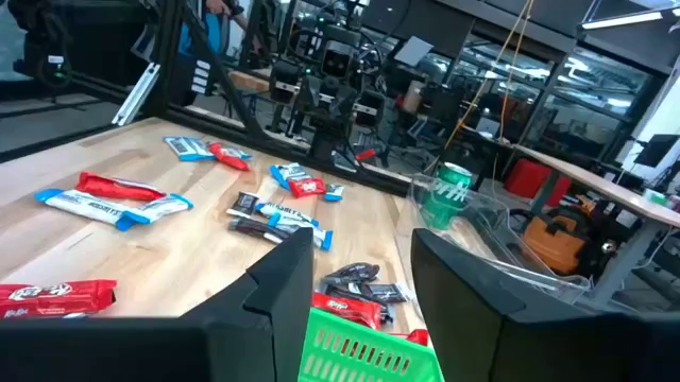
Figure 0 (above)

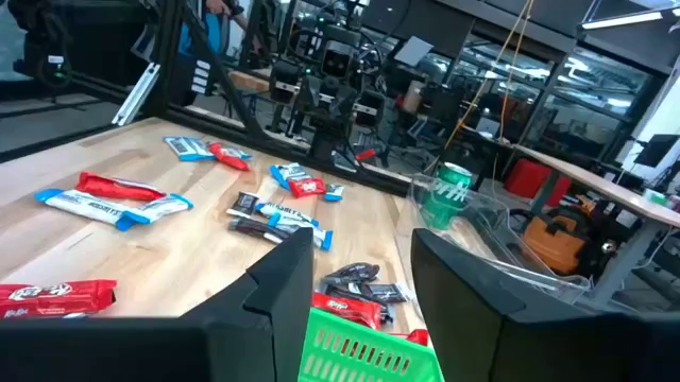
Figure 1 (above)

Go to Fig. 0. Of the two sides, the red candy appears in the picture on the left.
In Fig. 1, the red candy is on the left.
